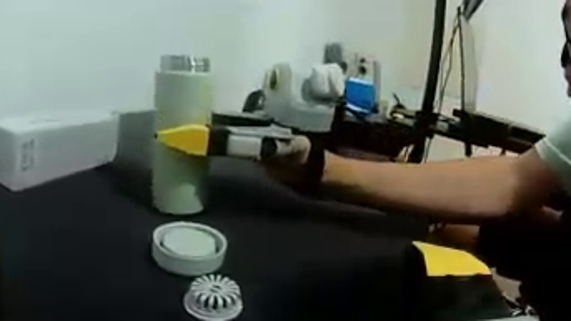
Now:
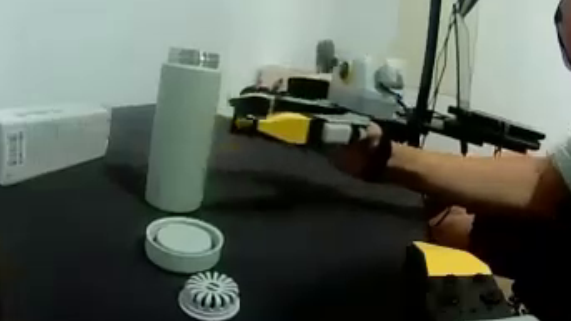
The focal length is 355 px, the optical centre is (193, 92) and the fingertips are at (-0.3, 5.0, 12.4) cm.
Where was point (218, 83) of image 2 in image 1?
[211, 89]
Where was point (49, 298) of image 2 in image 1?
[58, 299]
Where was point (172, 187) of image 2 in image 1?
[175, 191]
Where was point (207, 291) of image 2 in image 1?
[210, 293]
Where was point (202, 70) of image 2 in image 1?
[194, 75]
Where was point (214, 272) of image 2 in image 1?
[217, 275]
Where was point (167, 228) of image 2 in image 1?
[173, 232]
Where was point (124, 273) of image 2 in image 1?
[129, 276]
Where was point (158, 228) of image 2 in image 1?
[165, 233]
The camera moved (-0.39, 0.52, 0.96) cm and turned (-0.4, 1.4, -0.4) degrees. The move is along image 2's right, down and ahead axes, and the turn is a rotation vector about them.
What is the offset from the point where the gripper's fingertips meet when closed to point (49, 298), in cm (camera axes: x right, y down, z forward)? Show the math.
In image 1: (58, 299)
Lens distortion: too large to triangulate
Estimated depth ≈ 18.5 cm
Right of the camera ≈ -9.2 cm
Down from the camera ≈ 13.1 cm
From the fingertips = (right, down, depth) − fingertips = (-9.2, 13.1, 18.5) − (-0.3, 5.0, 12.4) = (-8.9, 8.1, 6.1) cm
Is that point where the fingertips would close? no
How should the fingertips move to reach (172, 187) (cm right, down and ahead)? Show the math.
In image 1: (175, 191)
Lens distortion: small
With the camera's turn undone = (175, 191) rotated by (0.4, -1.4, 0.4) degrees = (166, 188)
Shift in x = 166 − 172 = -6 px, too small to triangulate
Estimated depth ≈ 34.5 cm
Right of the camera ≈ -2.2 cm
Down from the camera ≈ 9.4 cm
From the fingertips = (right, down, depth) − fingertips = (-2.2, 9.4, 34.5) − (-0.3, 5.0, 12.4) = (-1.9, 4.4, 22.1) cm
Is that point where the fingertips would close? no
